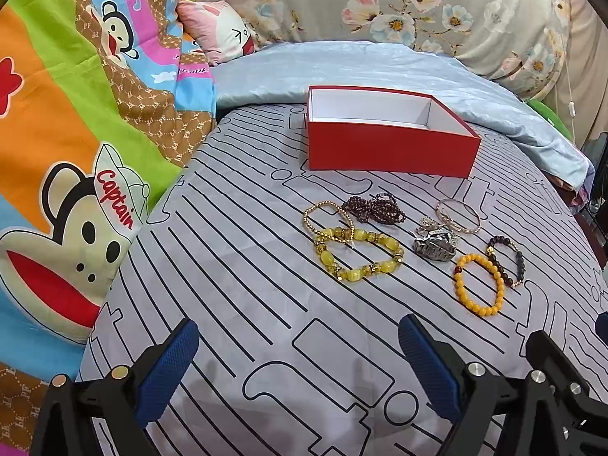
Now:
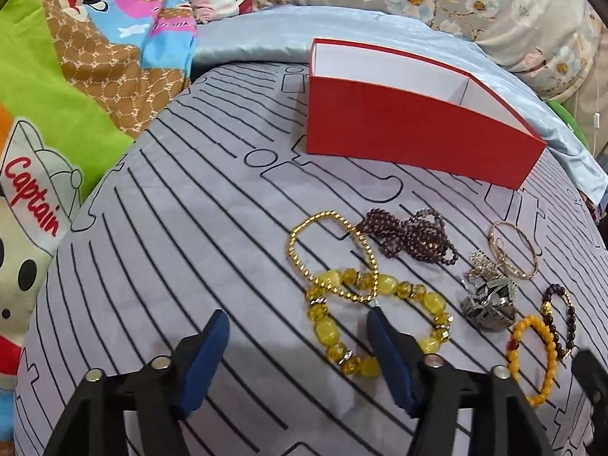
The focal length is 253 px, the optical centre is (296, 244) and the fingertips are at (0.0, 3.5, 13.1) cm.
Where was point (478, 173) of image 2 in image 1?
[431, 170]
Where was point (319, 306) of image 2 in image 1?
[321, 245]
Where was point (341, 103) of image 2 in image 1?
[331, 137]
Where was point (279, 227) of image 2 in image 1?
[297, 211]
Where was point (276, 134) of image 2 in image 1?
[289, 159]
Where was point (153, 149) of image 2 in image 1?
[205, 171]
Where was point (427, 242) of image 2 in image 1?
[386, 211]
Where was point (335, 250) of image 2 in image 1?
[329, 220]
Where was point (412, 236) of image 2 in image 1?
[375, 208]
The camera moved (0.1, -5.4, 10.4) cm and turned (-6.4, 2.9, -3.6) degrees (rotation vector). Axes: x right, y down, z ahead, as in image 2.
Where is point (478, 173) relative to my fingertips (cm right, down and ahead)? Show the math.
Same point in image 1: (431, 170)
Lens distortion: too large to triangulate
Estimated depth ≈ 18.1 cm
Right of the camera ≈ 16.7 cm
Down from the camera ≈ -6.6 cm
From the fingertips = (right, down, depth) − fingertips = (16.7, -6.6, 18.1) − (0.0, 3.5, 13.1) = (16.7, -10.1, 5.0) cm
Would closing now pinch that exact spot? no
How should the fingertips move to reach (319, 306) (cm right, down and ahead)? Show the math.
Same point in image 1: (321, 245)
Lens distortion: small
Without the rotation = (321, 245) rotated by (6.4, -2.9, 3.6) degrees = (309, 218)
Disparity in y = 218 − 306 = -88 px
Pixels from centre = 218 − 244 = -26 px
Depth = (focal length × move down − pixels from centre × move ahead) ÷ disparity = (253 × (-5.4) − (-26) × 10.4) ÷ (-88) = (-1366.2 − (-270.4)) ÷ (-88) = -1095.8 ÷ (-88) = 12.5 cm
Right of the camera = (x − centre x) × depth ÷ focal length = (319 − 296) × 12.5 ÷ 253 = 1.1 cm
Down from the camera = (y − centre y) × depth ÷ focal length = (306 − 244) × 12.5 ÷ 253 = 3.1 cm
From the fingertips = (right, down, depth) − fingertips = (1.1, 3.1, 12.5) − (0.0, 3.5, 13.1) = (1.1, -0.4, -0.6) cm
Would closing now pinch that exact spot? yes
